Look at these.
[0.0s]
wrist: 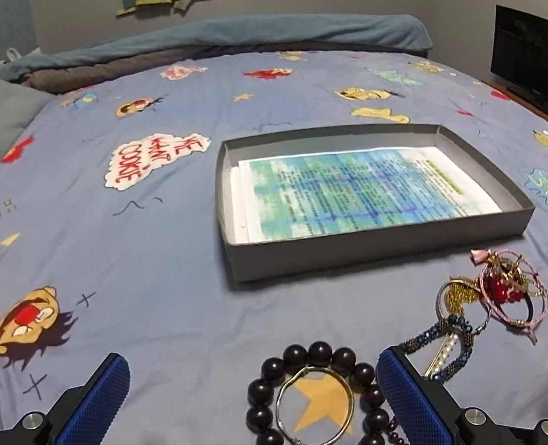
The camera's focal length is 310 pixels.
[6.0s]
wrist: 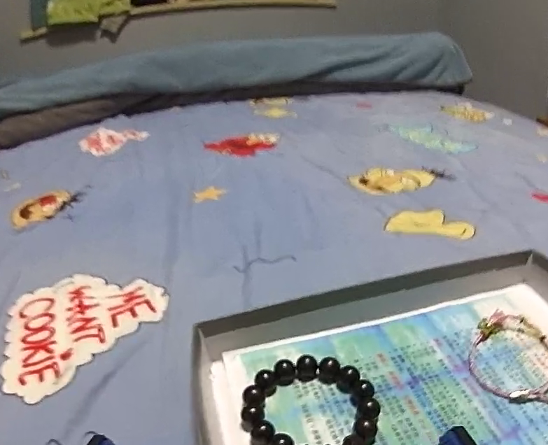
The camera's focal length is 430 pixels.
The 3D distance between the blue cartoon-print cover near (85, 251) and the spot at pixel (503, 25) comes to 218.4cm.
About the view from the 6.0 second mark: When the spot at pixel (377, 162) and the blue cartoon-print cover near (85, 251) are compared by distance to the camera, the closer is the blue cartoon-print cover near (85, 251).
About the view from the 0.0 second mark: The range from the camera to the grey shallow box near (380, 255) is 22.4cm.
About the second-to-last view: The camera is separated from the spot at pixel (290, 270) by 22.0cm.
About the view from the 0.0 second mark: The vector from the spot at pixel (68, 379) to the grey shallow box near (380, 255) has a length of 24.0cm.
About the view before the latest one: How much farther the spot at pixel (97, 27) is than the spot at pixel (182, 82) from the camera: 88.7cm.
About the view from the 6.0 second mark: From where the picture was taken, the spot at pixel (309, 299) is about 29.4cm away.
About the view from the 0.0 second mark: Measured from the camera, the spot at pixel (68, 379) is 14.9cm away.
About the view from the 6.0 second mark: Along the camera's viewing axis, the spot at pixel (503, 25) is 179.9cm out.
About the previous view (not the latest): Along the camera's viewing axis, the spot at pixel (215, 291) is 22.0cm out.
